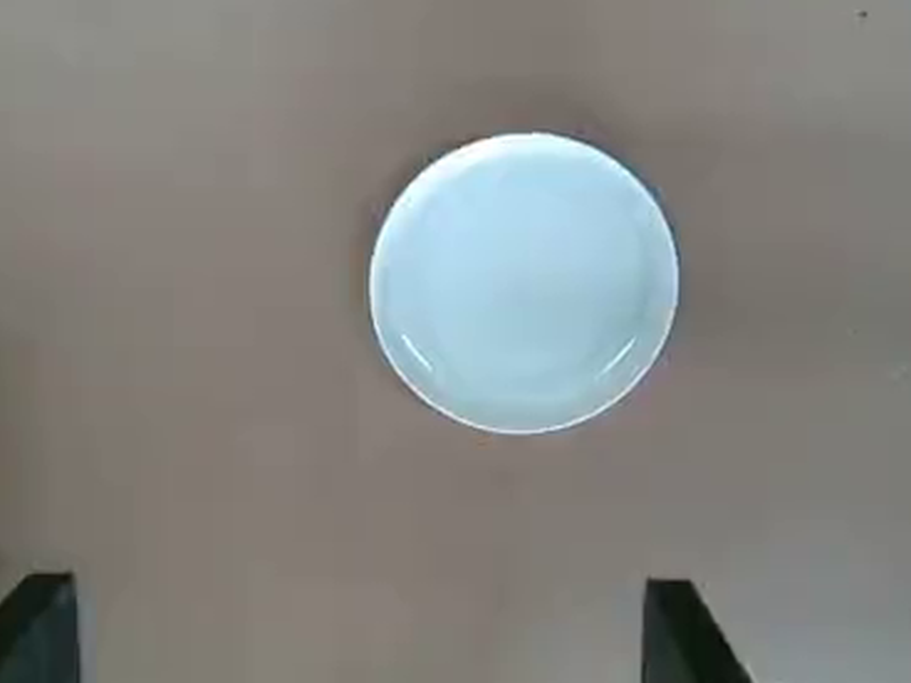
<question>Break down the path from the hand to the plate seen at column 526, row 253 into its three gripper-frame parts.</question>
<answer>Roughly 67 millimetres to the right, 12 millimetres up and 440 millimetres forward.</answer>
